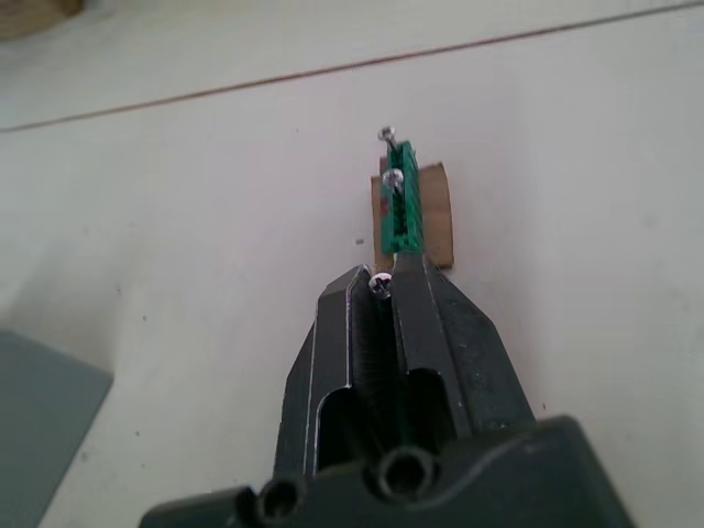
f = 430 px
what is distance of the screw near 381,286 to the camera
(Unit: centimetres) 9.3 centimetres
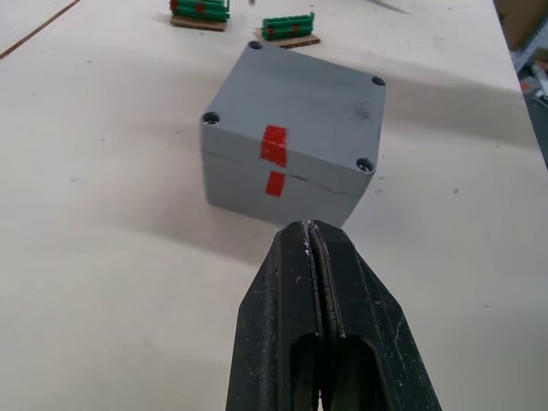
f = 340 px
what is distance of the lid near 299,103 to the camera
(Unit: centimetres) 15.0 centimetres
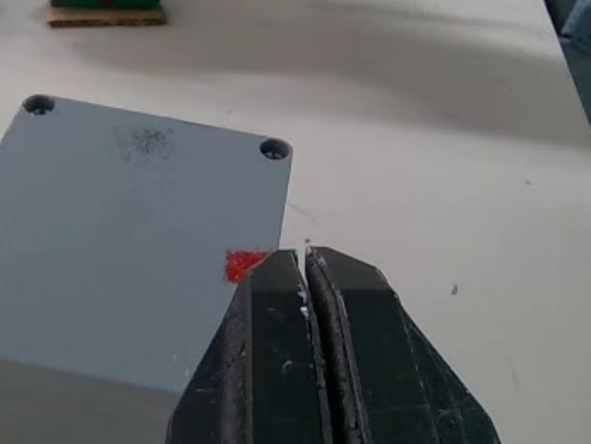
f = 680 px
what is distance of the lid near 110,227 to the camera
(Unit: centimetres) 14.5 centimetres
